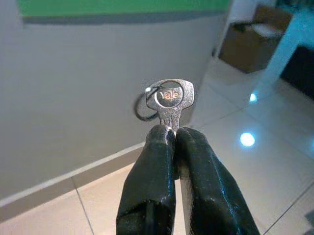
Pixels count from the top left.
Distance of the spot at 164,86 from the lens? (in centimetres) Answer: Around 12.4 cm.
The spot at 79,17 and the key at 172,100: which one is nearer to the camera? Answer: It's the key at 172,100.
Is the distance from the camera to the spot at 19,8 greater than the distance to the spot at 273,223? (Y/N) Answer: N
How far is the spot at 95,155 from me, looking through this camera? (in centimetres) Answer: 76.7 cm.
